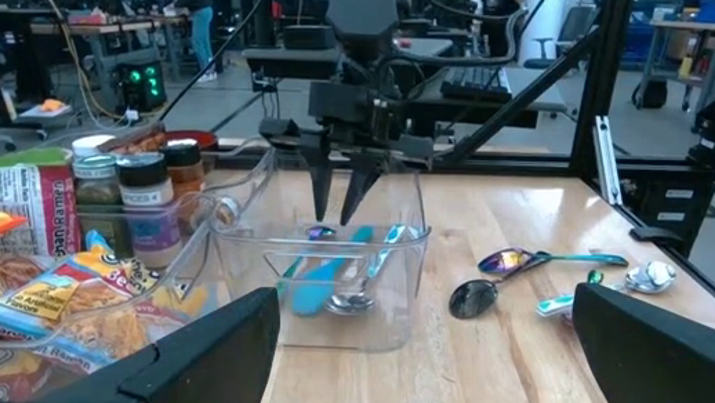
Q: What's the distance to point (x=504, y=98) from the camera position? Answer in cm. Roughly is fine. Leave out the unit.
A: 96
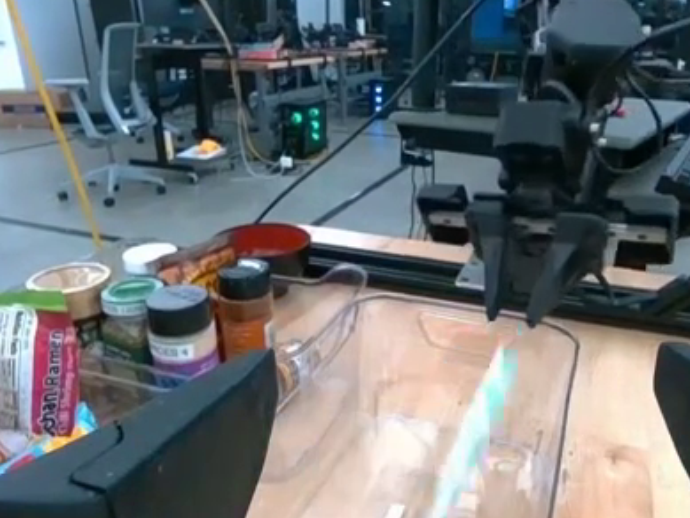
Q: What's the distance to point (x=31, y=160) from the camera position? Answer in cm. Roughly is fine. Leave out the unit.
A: 501
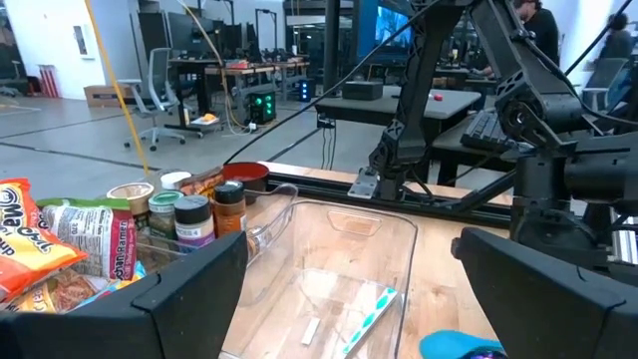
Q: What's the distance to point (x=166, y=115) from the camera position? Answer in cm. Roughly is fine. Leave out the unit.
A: 460
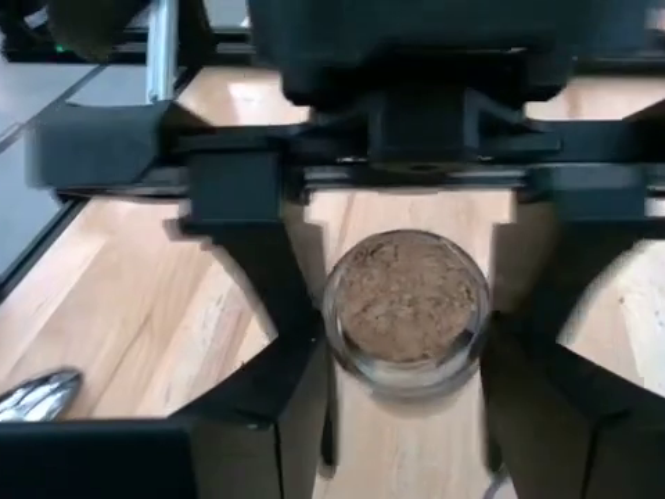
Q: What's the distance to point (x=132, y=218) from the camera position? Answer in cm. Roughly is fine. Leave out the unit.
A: 38
